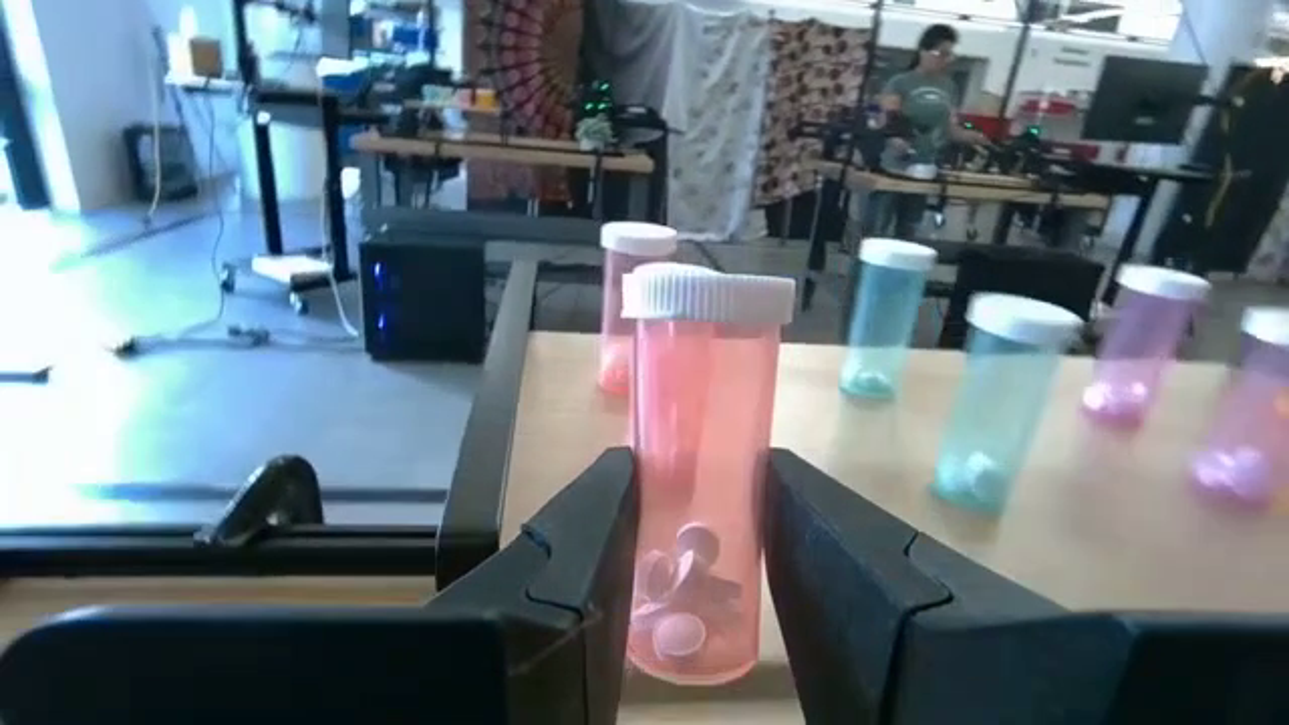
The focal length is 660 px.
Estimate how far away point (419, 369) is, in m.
2.681
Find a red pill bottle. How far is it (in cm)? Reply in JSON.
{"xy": [699, 474], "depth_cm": 9.6}
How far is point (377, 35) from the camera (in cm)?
328.7
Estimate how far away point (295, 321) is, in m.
3.001
